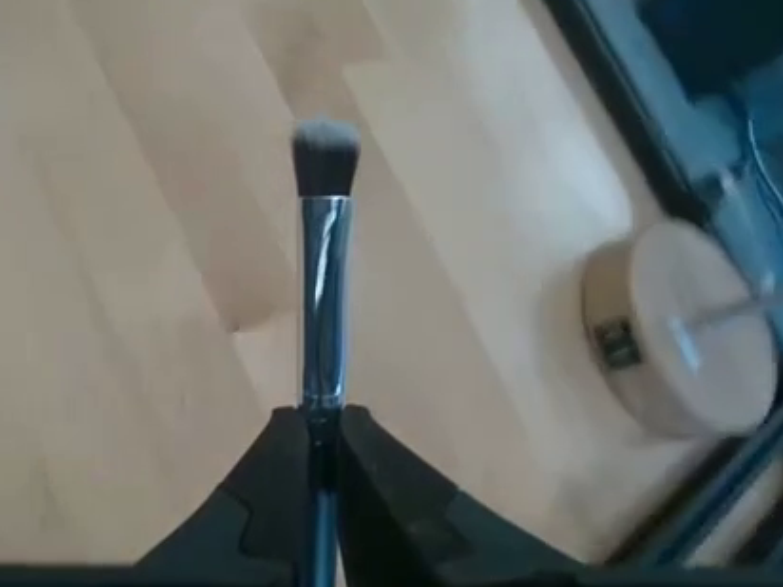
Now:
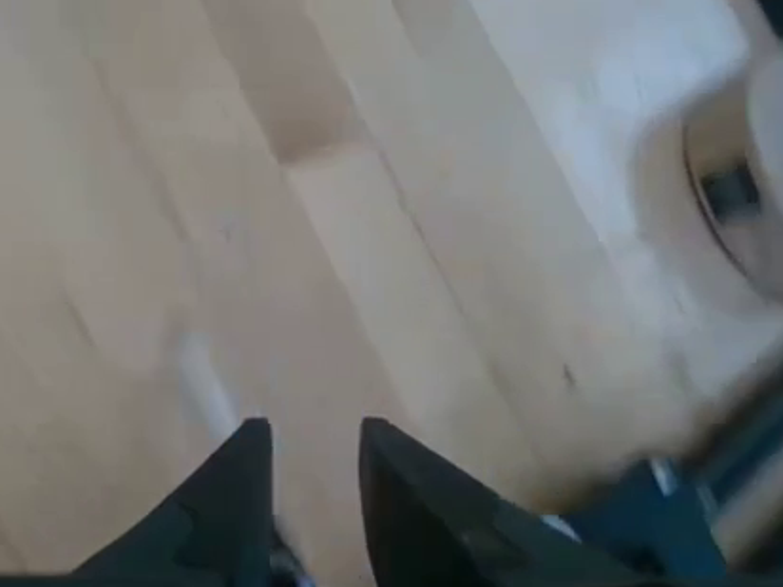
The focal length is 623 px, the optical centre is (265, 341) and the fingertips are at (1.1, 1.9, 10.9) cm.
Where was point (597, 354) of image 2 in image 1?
[504, 489]
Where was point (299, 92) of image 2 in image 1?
[247, 268]
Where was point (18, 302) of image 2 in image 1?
out of view
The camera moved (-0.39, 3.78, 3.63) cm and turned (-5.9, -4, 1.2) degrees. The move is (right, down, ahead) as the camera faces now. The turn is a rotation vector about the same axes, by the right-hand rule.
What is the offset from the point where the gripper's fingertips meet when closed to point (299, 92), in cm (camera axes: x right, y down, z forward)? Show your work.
Same point in image 1: (247, 268)
Lens distortion: small
Corrected for the turn = (247, 268) rotated by (5.9, 4, -1.2) degrees = (288, 202)
Parallax in y = 202 - 92 = 110 px
Pixels from centre = 202 - 341 = -139 px
Depth = (focal length · move down - pixels from centre · move ahead) / parallax = (623 · 3.78 - (-139) · 3.63) / 110 = (2354.94 - (-504.57)) / 110 = 2859.51 / 110 = 26.0 cm
Right of the camera = (x - centre x) · depth / focal length = (299 - 265) · 26.0 / 623 = 1.4 cm
Down from the camera = (y - centre y) · depth / focal length = (92 - 341) · 26.0 / 623 = -10.4 cm
From the fingertips = (right, down, depth) - fingertips = (1.4, -10.4, 26.0) - (1.1, 1.9, 10.9) = (0.3, -12.3, 15.1) cm
Would the fingertips close on that exact spot? no
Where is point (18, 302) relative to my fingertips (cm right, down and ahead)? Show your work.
Same point in image 1: out of view, so can't triangulate
Depth ≈ 20.7 cm
Right of the camera = (x - centre x) · depth / focal length = (18 - 265) · 20.7 / 623 = -8.2 cm
Down from the camera = (y - centre y) · depth / focal length = (302 - 341) · 20.7 / 623 = -1.3 cm
From the fingertips = (right, down, depth) - fingertips = (-8.2, -1.3, 20.7) - (1.1, 1.9, 10.9) = (-9.3, -3.2, 9.8) cm
Would the fingertips close on that exact spot? no
